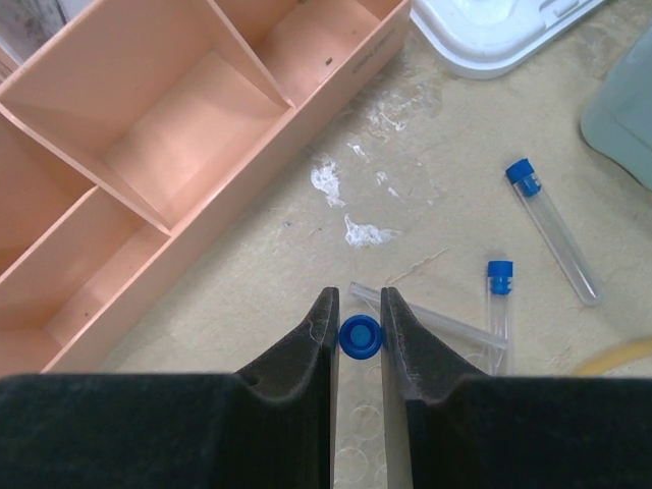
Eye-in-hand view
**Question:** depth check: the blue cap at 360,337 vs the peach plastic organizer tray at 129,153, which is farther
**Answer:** The peach plastic organizer tray is the more distant one.

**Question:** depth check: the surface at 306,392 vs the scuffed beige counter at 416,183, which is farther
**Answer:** The scuffed beige counter at 416,183 is the more distant one.

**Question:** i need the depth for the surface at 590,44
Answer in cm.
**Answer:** Its depth is about 24.2 centimetres.

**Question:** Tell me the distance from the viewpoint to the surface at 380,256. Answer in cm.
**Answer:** Around 23.3 centimetres.

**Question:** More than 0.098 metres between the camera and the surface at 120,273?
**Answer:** Yes

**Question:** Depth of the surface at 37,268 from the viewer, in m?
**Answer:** Around 0.187 metres.

